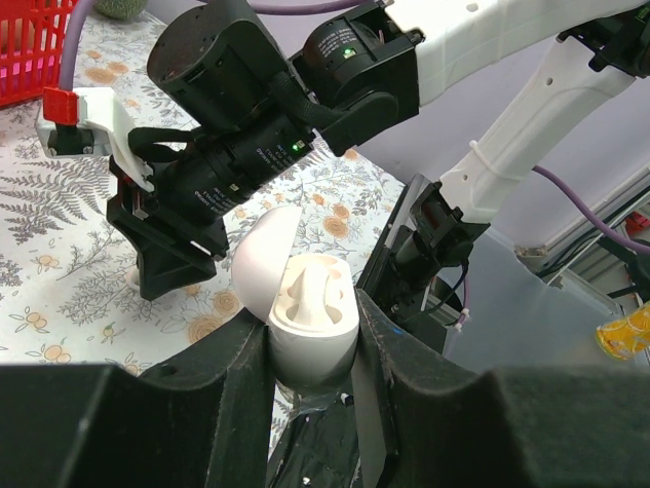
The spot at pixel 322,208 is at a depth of 60.3 centimeters.
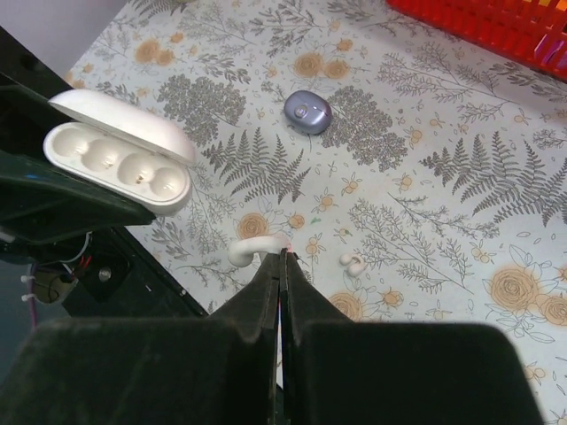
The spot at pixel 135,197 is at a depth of 15.4 centimeters.
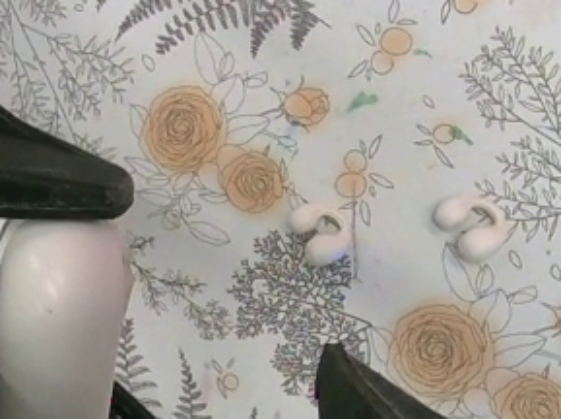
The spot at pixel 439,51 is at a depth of 32.6 centimeters.
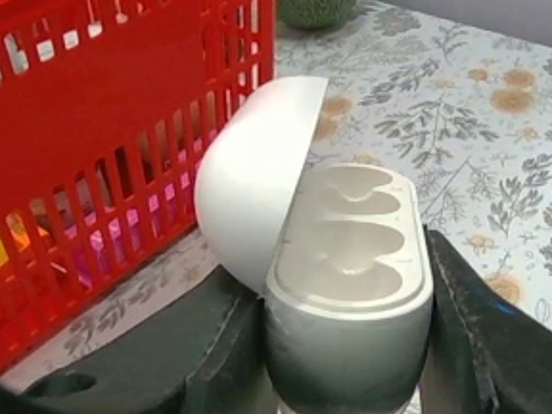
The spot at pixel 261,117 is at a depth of 11.1 centimeters.
